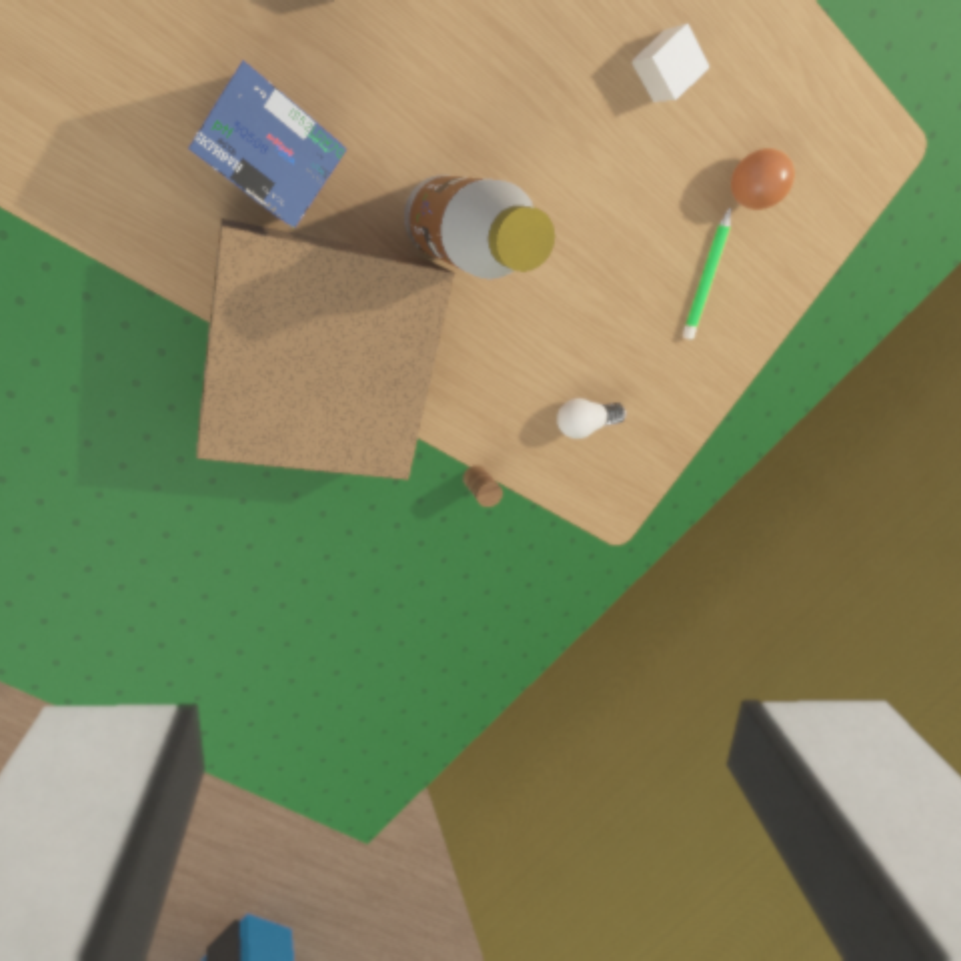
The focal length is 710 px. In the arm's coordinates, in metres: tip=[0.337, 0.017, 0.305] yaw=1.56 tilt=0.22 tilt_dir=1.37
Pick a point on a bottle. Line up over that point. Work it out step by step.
Bottle: pixel (479, 225)
Spot straight below the gripper: (266, 269)
Error right in the image ≈ 0.103 m
Error up in the image ≈ 0.029 m
Image right, in the arm's axes = (cos(yaw), sin(yaw)) = (cos(1.56), sin(1.56)) = (0.011, 1.000)
Image up, in the arm's axes = (-sin(yaw), cos(yaw)) = (-1.000, 0.011)
Move = error right × image right + error up × image up = 0.103 × (0.011, 1.000) + 0.029 × (-1.000, 0.011) = (-0.028, 0.103) m
Goal = tip + move = (0.337, 0.017) + (-0.028, 0.103) = (0.309, 0.120) m
Distance to move = √((-0.028)² + 0.103²) = 0.107 m
Lined up to begin with (within 0.02 m)? 0.107 ≥ 0.02, so no
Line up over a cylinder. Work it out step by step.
Cylinder: pixel (483, 485)
Spot straight below the gripper: (266, 269)
Error right in the image ≈ 0.150 m
Error up in the image ≈ -0.160 m
Image right, in the arm's axes = (cos(yaw), sin(yaw)) = (cos(1.56), sin(1.56)) = (0.011, 1.000)
Image up, in the arm's axes = (-sin(yaw), cos(yaw)) = (-1.000, 0.011)
Move = error right × image right + error up × image up = 0.150 × (0.011, 1.000) + (-0.160) × (-1.000, 0.011) = (0.162, 0.148) m
Goal = tip + move = (0.337, 0.017) + (0.162, 0.148) = (0.499, 0.165) m
Distance to move = √(0.162² + 0.148²) = 0.219 m
Lined up to begin with (within 0.02 m)? 0.219 ≥ 0.02, so no
